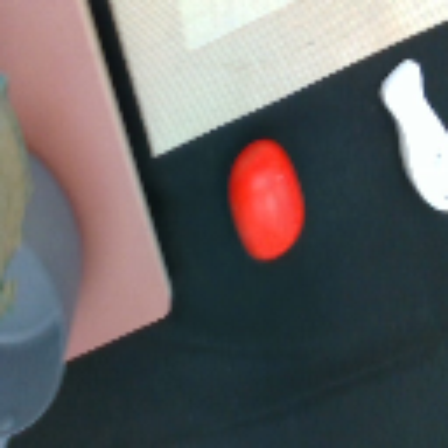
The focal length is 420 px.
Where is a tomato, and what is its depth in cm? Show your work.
Location: (267, 201)
Edges: (231, 211), (297, 188)
Size in the image = sqrt((297 - 231)^2 + (211 - 188)^2) = 70 px
True size: about 5.2 cm
Depth = focal length * true size / size in the image = 420 * 5.2 / 70 = 31.2 cm
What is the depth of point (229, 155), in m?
0.342
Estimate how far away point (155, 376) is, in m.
0.423
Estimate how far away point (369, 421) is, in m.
0.430
